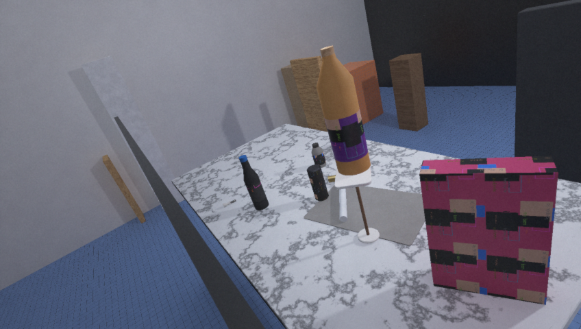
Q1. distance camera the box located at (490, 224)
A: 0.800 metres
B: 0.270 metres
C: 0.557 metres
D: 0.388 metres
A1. C

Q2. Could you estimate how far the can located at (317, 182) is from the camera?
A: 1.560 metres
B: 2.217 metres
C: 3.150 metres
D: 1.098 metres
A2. D

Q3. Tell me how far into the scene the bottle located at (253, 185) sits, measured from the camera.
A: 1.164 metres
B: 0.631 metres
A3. A

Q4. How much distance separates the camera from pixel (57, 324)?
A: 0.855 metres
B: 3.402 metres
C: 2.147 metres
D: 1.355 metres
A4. C

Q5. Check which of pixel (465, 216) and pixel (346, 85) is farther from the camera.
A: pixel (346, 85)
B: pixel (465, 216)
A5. A

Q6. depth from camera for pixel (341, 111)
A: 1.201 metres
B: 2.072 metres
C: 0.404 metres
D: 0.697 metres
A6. D

